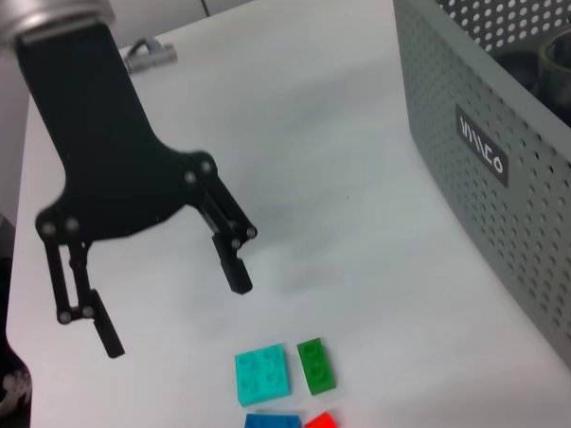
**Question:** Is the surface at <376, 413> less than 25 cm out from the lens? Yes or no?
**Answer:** No.

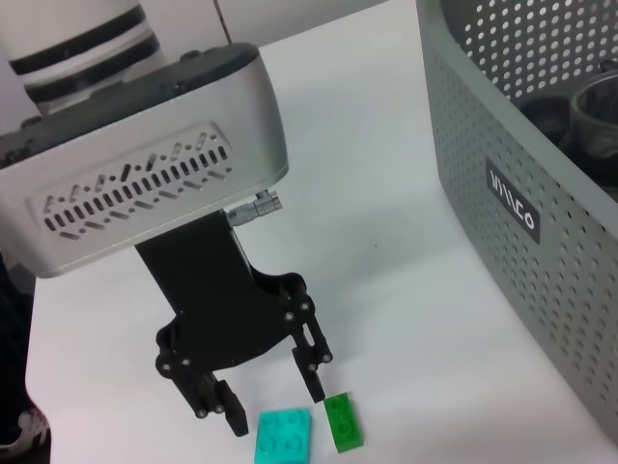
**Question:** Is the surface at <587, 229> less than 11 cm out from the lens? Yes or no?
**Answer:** No.

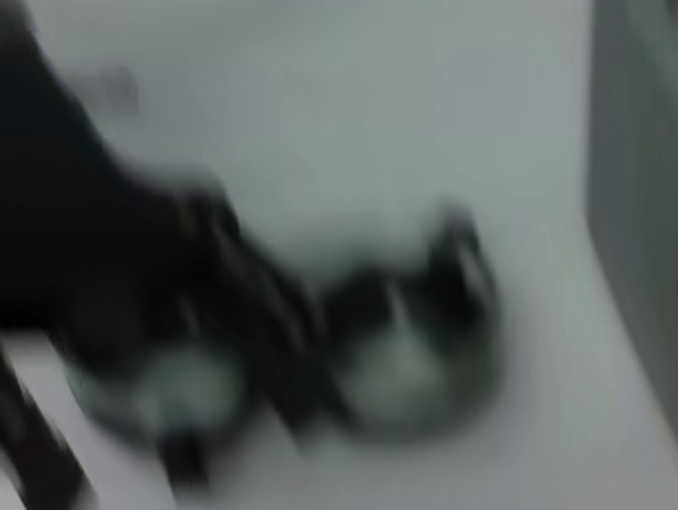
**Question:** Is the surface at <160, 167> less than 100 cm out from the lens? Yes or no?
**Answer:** Yes.

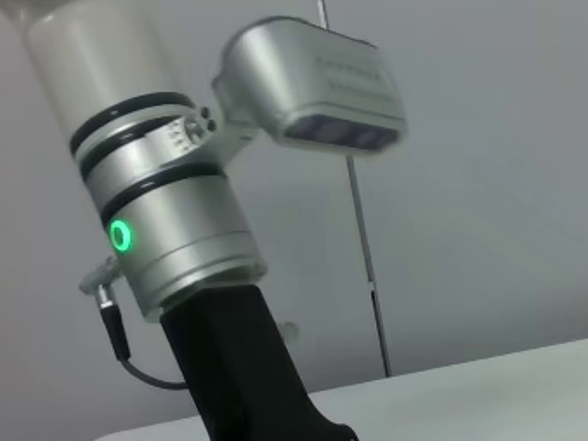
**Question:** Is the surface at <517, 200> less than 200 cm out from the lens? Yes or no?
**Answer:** Yes.

